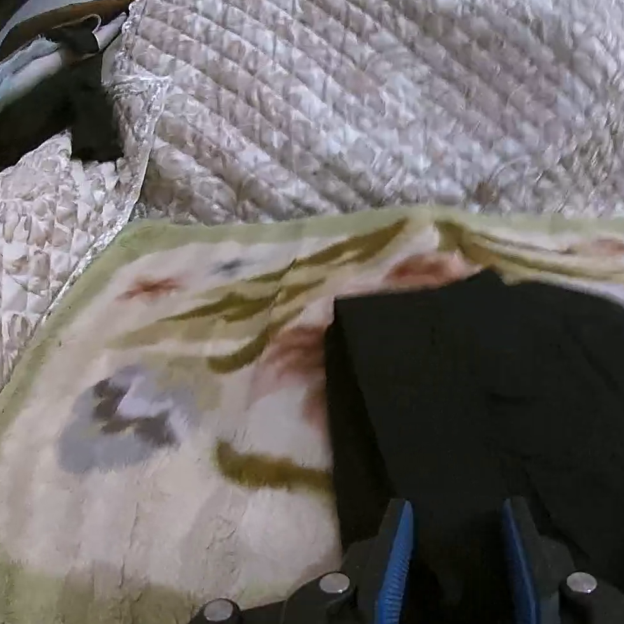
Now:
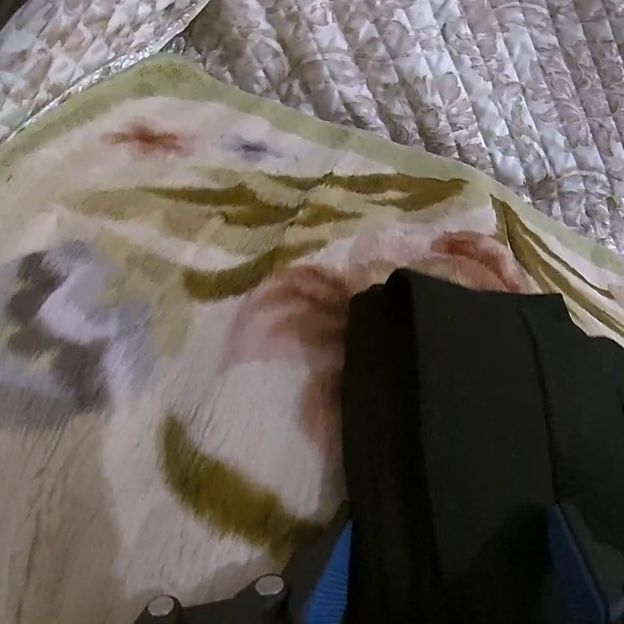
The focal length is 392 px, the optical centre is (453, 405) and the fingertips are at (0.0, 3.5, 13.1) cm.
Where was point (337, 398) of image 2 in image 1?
[324, 398]
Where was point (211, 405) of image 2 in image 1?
[244, 427]
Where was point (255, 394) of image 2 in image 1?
[272, 412]
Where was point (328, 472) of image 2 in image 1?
[323, 440]
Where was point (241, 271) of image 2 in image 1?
[248, 348]
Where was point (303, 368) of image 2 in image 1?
[302, 388]
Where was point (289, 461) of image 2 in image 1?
[297, 440]
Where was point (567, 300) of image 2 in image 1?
[519, 271]
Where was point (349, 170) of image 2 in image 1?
[309, 252]
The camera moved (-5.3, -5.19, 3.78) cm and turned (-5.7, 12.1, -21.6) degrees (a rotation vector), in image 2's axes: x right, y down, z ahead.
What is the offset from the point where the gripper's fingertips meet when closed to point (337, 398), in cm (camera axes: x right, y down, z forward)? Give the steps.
In image 1: (324, 398)
Lens distortion: small
With the camera's turn undone = (324, 398) rotated by (5.7, -12.1, 21.6) degrees = (245, 288)
Parallax in y = 288 - 398 = -110 px
Pixels from centre = 288 - 405 = -117 px
Depth = (focal length * move down - pixels from centre * move ahead) / parallax = (392 * (-5.19) - (-117) * 3.78) / (-110) = (-2034.48 - (-442.26)) / (-110) = -1592.22 / (-110) = 14.5 cm
Right of the camera = (x - centre x) * depth / focal length = (337 - 453) * 14.5 / 392 = -4.3 cm
Down from the camera = (y - centre y) * depth / focal length = (398 - 405) * 14.5 / 392 = -0.3 cm
Offset = (right, down, depth) - fingertips = (-4.3, -0.3, 14.5) - (0.0, 3.5, 13.1) = (-4.3, -3.8, 1.4) cm
Between the fingers? no
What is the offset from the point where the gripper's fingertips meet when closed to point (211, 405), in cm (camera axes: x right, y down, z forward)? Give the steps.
In image 1: (244, 427)
Lens distortion: too large to triangulate
Depth by eye ≈ 11.2 cm
Right of the camera ≈ -8.0 cm
Down from the camera ≈ 0.0 cm
Offset = (right, down, depth) - fingertips = (-8.0, 0.0, 11.2) - (0.0, 3.5, 13.1) = (-8.0, -3.5, -1.9) cm
Between the fingers? no
